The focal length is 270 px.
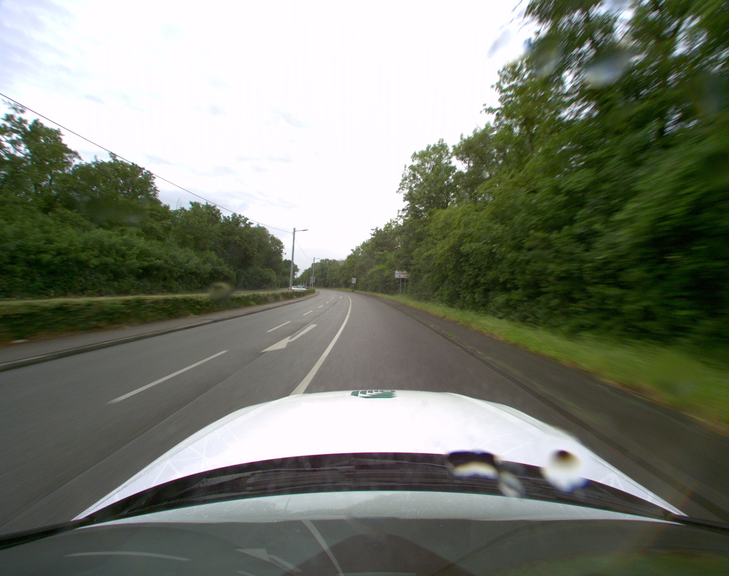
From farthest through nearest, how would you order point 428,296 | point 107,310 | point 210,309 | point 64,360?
point 428,296, point 210,309, point 107,310, point 64,360

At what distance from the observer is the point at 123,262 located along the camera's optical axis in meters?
27.7

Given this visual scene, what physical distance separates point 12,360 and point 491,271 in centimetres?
1331

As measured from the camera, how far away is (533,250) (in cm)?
885

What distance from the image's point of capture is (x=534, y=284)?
10.0 meters

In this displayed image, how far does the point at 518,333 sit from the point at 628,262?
2.80m

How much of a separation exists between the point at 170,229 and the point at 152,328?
136 ft

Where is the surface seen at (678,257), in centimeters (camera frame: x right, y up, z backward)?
(552, 51, -488)

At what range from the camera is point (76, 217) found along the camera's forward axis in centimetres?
3107

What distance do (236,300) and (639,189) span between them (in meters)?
18.8

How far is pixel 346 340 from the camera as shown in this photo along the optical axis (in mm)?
8084

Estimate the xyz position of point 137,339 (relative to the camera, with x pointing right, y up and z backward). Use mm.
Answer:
(-6807, -1536, -7989)

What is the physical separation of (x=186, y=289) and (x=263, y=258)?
3797 cm

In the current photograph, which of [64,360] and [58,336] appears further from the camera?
[58,336]

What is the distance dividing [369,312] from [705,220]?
14400 millimetres

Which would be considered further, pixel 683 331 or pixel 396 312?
pixel 396 312

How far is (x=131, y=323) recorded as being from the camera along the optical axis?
9.57 metres

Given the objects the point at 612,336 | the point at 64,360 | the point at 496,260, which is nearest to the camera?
the point at 64,360

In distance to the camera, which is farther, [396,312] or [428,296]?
[428,296]

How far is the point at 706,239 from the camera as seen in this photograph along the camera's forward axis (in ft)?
14.9

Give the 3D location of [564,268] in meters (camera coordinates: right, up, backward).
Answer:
(5.40, 0.49, -7.57)

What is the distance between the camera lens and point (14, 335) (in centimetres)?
641

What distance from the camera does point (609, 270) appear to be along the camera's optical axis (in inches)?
291
